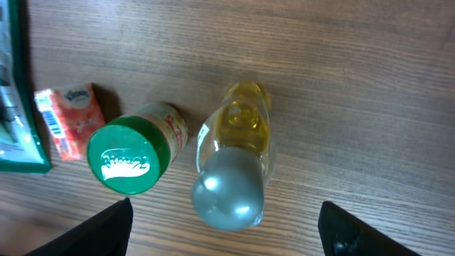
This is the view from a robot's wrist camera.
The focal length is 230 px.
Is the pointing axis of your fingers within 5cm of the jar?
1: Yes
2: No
2

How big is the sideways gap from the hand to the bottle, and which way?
Right: 0.4cm

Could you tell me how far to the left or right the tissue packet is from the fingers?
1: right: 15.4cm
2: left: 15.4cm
2

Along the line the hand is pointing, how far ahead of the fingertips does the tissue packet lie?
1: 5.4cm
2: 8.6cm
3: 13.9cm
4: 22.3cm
3

